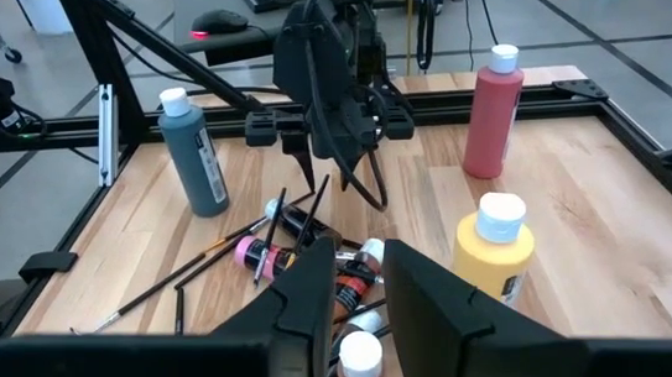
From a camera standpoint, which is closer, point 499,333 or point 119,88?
point 499,333

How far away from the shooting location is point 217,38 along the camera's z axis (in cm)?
82.5

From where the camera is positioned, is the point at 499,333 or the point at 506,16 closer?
the point at 499,333

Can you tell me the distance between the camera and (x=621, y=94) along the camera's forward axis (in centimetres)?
234.5

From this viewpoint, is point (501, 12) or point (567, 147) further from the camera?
point (501, 12)

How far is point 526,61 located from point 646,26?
3.654 feet

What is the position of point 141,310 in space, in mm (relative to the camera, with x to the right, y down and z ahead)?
(-200, 126, 404)

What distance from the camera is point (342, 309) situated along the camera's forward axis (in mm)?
362

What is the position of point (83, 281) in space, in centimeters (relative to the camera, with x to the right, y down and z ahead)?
(-28.4, 10.4, 43.8)

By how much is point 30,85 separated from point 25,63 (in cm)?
55.6

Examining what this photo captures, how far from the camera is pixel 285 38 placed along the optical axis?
31.1cm

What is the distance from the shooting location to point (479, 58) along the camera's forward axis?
9.456 ft

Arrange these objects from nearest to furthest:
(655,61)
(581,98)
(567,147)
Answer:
(567,147)
(581,98)
(655,61)

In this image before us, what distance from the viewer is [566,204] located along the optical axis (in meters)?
0.483

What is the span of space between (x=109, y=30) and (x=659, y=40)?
11.599 feet

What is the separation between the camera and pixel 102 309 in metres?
0.408

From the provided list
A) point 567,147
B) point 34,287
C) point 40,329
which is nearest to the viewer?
point 40,329

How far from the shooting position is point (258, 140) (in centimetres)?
42.0

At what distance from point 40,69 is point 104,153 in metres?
3.372

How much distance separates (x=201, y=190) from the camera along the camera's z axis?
0.479m

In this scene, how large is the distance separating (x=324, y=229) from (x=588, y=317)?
0.856ft

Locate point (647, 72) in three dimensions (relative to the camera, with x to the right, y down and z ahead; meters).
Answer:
(1.919, -0.718, 2.520)

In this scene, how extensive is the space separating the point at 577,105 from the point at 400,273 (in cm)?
65.4
